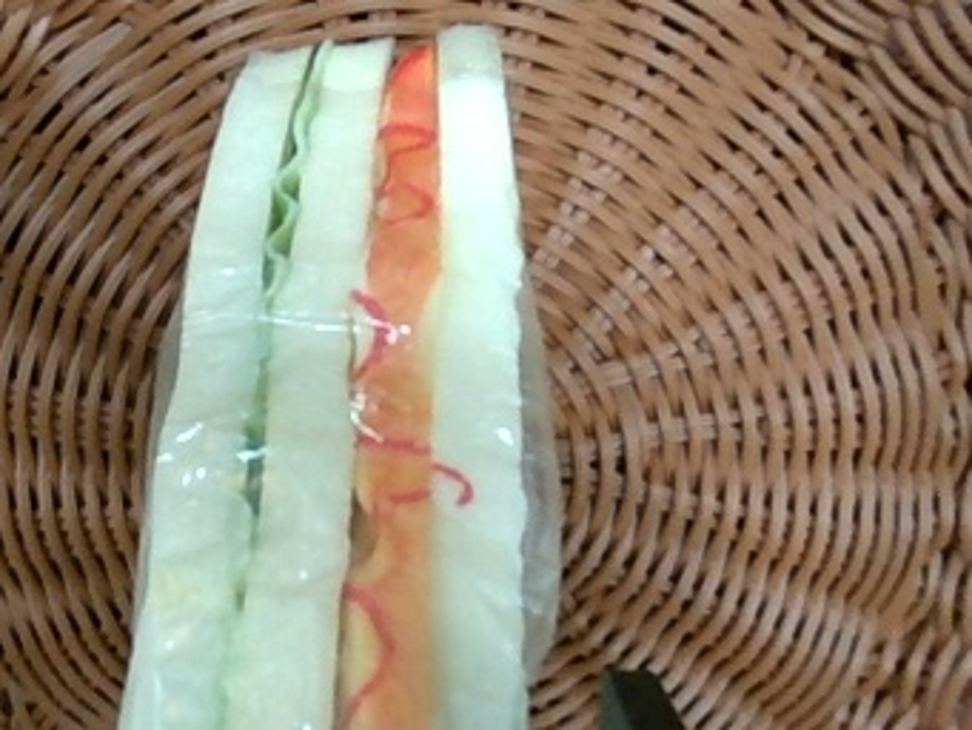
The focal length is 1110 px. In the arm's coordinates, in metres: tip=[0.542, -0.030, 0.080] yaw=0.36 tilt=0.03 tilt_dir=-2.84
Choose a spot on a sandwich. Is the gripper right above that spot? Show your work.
Sandwich: pixel (334, 494)
Where the gripper would land: (287, 691)
Offset right in the picture ≈ 0.008 m
Offset up in the picture ≈ 0.035 m
Picture right, in the arm's axes = (cos(yaw), sin(yaw)) = (cos(0.36), sin(0.36)) = (0.936, 0.352)
Picture up, in the arm's axes = (-sin(yaw), cos(yaw)) = (-0.352, 0.936)
Move = offset right * picture right + offset up * picture up = 0.008 * (0.936, 0.352) + 0.035 * (-0.352, 0.936) = (-0.005, 0.036) m
New position = tip + move = (0.542, -0.030) + (-0.005, 0.036) = (0.537, 0.006) m
Length of the move = sqrt((-0.005)^2 + 0.036^2) = 0.036 m
Lined up (within 0.02 m)? 0.036 >= 0.02, so no
